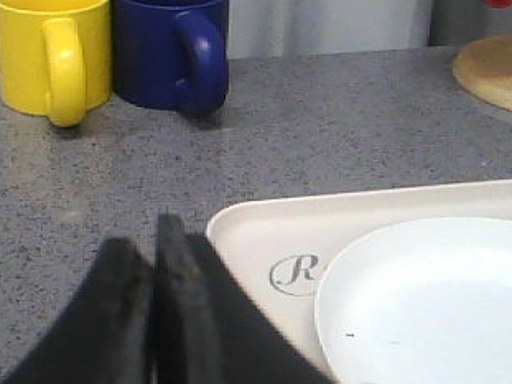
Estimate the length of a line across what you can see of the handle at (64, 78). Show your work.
Actual span ≈ 7.3 cm
Endpoints: (62, 18), (67, 125)
Apparent span = √((67 − 62)² + (125 − 18)²) = 107 px
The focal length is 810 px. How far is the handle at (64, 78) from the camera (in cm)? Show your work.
Distance = focal length × actual span / apparent span = 810 × 7.3 / 107 = 55.3 cm
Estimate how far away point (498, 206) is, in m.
0.476
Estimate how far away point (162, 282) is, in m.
0.110
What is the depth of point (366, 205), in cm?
46.9
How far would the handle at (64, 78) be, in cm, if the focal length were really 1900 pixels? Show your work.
Distance = focal length × actual span / apparent span = 1900 × 7.3 / 107 = 129.6 cm
